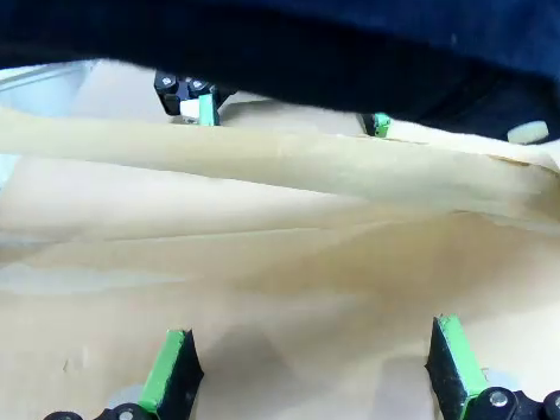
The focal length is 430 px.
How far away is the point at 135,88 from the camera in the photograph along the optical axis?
52.9 cm

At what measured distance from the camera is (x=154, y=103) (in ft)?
1.620

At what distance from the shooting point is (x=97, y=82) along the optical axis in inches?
21.91

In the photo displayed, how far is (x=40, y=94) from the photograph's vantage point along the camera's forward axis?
0.911 metres
